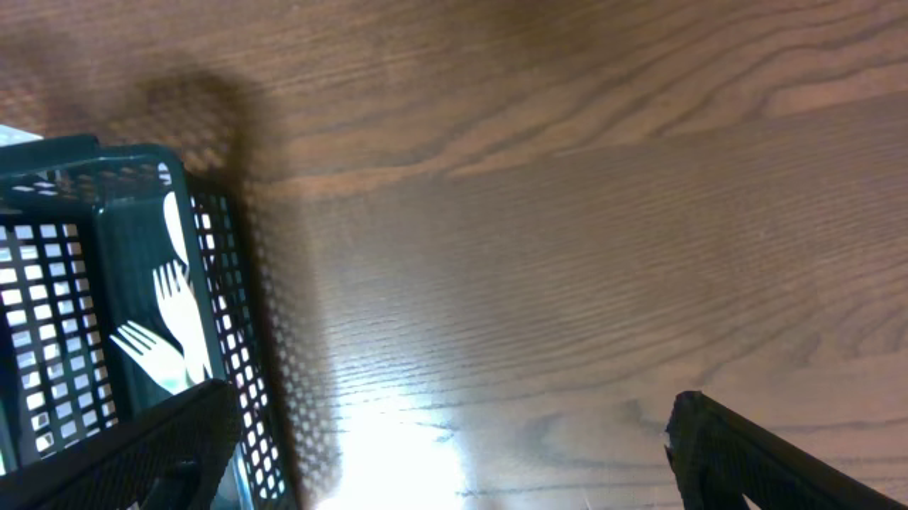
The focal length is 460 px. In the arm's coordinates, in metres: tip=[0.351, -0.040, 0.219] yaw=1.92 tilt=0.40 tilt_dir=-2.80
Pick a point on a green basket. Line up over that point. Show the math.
Green basket: at (87, 245)
Where the gripper would land: (450, 292)
Error right in the image ≈ -0.248 m
Error up in the image ≈ 0.032 m
Image right, in the arm's axes = (cos(yaw), sin(yaw)) = (cos(1.92), sin(1.92)) = (-0.342, 0.940)
Image up, in the arm's axes = (-sin(yaw), cos(yaw)) = (-0.940, -0.342)
Move = error right * image right + error up * image up = -0.248 * (-0.342, 0.940) + 0.032 * (-0.940, -0.342) = (0.055, -0.244) m
New position = tip + move = (0.351, -0.040) + (0.055, -0.244) = (0.406, -0.284) m
Distance to move = sqrt(0.055^2 + (-0.244)^2) = 0.250 m
Already lined up (within 0.02 m)? 0.250 >= 0.02, so no
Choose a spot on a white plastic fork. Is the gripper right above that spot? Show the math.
White plastic fork: at (152, 353)
Where the gripper would land: (450, 292)
Error right in the image ≈ -0.205 m
Error up in the image ≈ -0.042 m
Image right, in the arm's axes = (cos(yaw), sin(yaw)) = (cos(1.92), sin(1.92)) = (-0.342, 0.940)
Image up, in the arm's axes = (-sin(yaw), cos(yaw)) = (-0.940, -0.342)
Move = error right * image right + error up * image up = -0.205 * (-0.342, 0.940) + (-0.042) * (-0.940, -0.342) = (0.110, -0.178) m
New position = tip + move = (0.351, -0.040) + (0.110, -0.178) = (0.461, -0.218) m
Distance to move = sqrt(0.110^2 + (-0.178)^2) = 0.209 m
Lined up (within 0.02 m)? 0.209 >= 0.02, so no
